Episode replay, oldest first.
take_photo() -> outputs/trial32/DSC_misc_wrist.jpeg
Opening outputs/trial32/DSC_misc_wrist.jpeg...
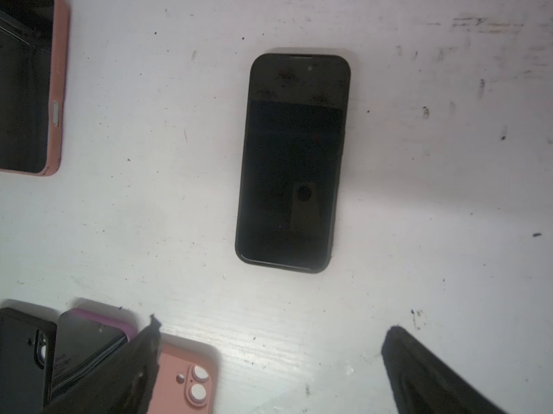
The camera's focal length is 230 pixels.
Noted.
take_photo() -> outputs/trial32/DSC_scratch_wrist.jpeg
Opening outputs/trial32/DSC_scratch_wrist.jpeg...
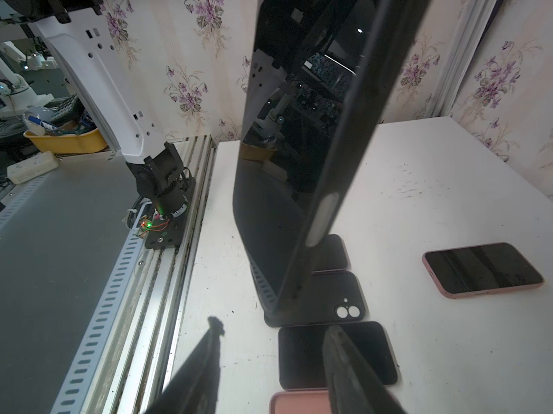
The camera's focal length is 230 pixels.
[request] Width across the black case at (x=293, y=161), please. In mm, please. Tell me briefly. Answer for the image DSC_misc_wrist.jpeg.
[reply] I'd estimate 76 mm.
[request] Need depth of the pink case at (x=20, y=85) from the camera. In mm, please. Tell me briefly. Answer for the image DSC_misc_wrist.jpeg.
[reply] Maybe 203 mm.
